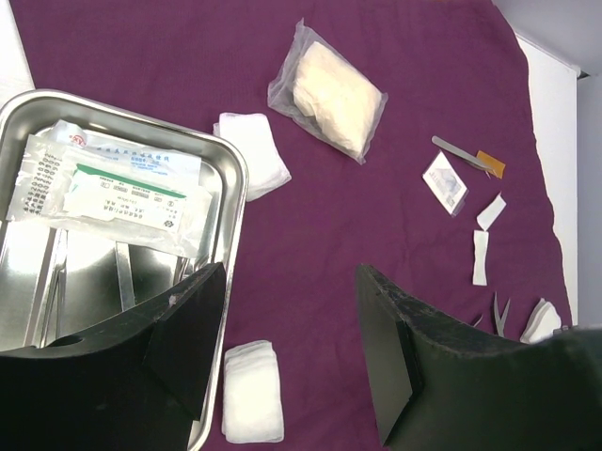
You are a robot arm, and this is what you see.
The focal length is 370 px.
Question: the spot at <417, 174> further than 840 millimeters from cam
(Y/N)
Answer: N

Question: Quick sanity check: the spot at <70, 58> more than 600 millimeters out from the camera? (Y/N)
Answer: N

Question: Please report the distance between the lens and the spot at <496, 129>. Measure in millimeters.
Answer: 510 millimeters

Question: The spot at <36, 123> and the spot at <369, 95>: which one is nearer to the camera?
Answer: the spot at <36, 123>

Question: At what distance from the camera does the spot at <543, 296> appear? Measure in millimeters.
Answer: 542 millimeters

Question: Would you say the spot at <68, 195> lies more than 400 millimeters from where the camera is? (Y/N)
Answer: N

